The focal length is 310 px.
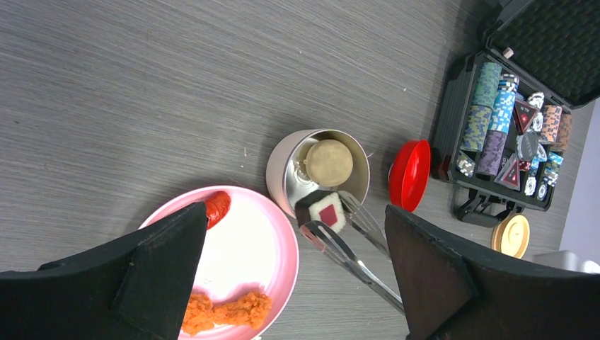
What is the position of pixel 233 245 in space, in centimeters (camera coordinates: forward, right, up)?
(36.6, -8.0, -8.8)

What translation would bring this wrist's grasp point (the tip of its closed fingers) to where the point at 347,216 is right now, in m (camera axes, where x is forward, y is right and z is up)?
(0.232, 0.062, -0.038)

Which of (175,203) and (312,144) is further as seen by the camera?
(312,144)

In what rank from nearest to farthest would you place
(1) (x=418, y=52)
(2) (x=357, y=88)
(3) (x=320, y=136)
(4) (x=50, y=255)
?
(4) (x=50, y=255)
(3) (x=320, y=136)
(2) (x=357, y=88)
(1) (x=418, y=52)

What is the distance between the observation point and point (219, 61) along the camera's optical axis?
34.1 centimetres

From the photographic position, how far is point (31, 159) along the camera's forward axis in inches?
10.84

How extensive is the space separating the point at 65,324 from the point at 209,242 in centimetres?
30.0

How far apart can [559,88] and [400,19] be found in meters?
0.358

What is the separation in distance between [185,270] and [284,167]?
21.1cm

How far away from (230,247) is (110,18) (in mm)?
268

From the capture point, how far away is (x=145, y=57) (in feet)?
1.009

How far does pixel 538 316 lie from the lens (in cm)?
5.5

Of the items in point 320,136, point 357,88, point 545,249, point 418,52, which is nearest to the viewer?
point 320,136

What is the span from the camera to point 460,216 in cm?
54.9

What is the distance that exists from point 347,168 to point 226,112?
159 millimetres

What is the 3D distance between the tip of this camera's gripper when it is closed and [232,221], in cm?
22.8

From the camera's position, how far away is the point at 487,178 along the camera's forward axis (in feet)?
1.696

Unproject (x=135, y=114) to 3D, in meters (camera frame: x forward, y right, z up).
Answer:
(0.309, -0.167, 0.059)

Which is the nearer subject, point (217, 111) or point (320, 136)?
point (217, 111)

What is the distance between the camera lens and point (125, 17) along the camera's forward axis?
0.971 ft

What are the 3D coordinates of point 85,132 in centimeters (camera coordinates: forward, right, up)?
(29.1, -20.6, 3.8)

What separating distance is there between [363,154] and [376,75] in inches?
5.75

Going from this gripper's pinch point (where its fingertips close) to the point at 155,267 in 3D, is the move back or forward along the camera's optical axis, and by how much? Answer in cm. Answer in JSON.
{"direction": "back", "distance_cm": 5.3}

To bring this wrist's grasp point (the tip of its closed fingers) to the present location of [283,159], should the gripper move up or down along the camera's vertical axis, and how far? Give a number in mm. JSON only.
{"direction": "up", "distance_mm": 31}

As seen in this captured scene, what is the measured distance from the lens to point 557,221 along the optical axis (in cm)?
75.1

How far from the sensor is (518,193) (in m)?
0.562

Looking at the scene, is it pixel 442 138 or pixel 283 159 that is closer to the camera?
pixel 283 159
